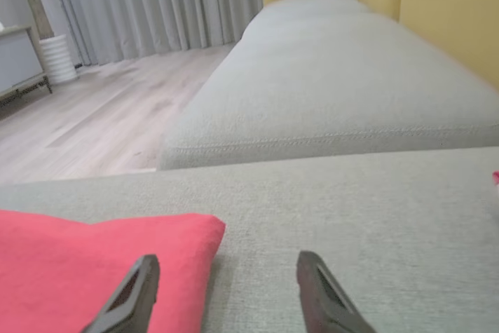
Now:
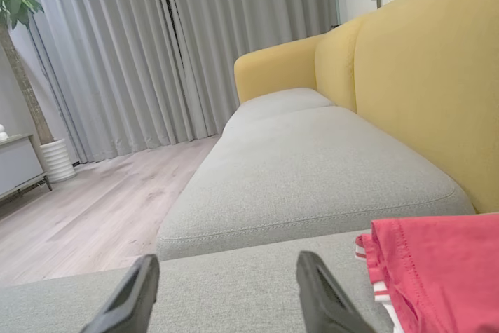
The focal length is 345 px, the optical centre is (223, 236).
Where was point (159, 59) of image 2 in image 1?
out of view
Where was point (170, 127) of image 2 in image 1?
[183, 30]
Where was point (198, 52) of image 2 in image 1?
out of view
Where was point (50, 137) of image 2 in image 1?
[50, 32]
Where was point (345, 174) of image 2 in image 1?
[388, 87]
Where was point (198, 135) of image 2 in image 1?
[213, 42]
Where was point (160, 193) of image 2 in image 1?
[168, 103]
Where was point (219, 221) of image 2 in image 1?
[236, 130]
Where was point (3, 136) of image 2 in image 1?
out of view
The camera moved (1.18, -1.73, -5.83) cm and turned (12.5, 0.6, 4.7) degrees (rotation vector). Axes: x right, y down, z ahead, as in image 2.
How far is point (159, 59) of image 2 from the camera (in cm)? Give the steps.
Match in image 1: out of view, so can't triangulate
Depth ≈ 339.6 cm
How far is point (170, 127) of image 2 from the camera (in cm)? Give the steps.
Match in image 1: (183, 30)
Lens distortion: small
Corrected for the turn = (183, 30) rotated by (-12.5, -0.6, -4.7) degrees = (171, 125)
Shift in y = 125 - 127 = -2 px, too small to triangulate
Depth ≈ 368.5 cm
